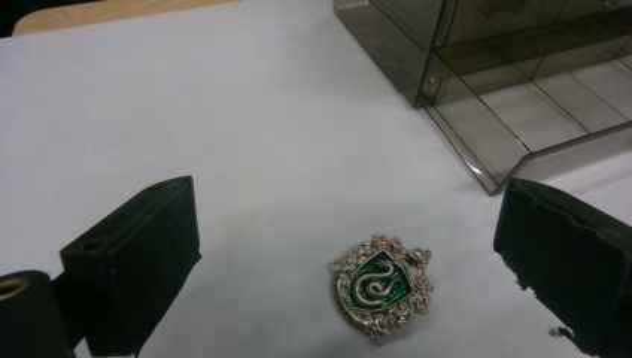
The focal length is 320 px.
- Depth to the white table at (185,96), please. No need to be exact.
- approx. 21 cm
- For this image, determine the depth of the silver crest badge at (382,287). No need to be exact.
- approx. 12 cm
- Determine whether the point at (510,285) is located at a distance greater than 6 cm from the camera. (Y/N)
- Y
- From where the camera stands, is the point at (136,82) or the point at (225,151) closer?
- the point at (225,151)
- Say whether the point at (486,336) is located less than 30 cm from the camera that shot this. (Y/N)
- Y
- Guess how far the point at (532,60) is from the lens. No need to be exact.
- approx. 19 cm
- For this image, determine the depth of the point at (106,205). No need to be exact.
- approx. 16 cm
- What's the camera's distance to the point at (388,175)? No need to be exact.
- approx. 16 cm
